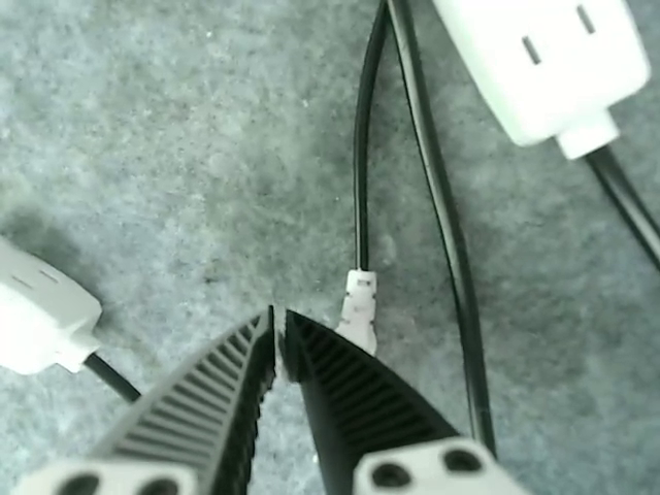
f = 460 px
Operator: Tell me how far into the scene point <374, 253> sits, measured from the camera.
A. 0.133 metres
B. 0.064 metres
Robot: A.
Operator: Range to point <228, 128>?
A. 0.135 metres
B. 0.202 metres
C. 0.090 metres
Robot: A.
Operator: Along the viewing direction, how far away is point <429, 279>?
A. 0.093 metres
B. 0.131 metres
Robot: B.
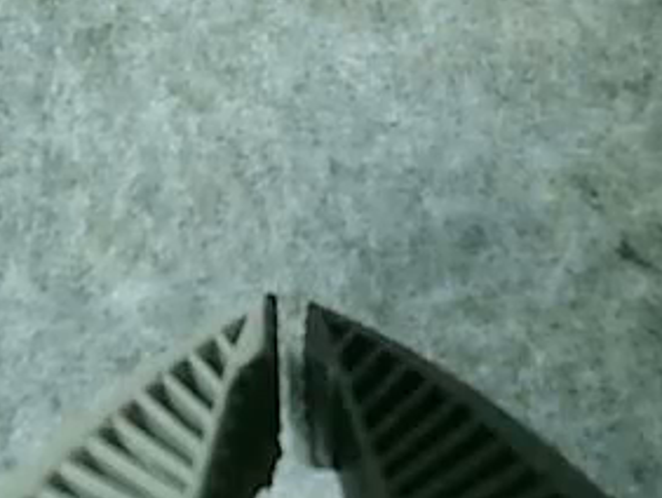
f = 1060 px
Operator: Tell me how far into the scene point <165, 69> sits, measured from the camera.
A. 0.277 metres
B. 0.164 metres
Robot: B.
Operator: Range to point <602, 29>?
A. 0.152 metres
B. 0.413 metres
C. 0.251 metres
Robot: A.
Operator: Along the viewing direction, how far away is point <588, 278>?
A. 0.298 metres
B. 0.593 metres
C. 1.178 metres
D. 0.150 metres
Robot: D.
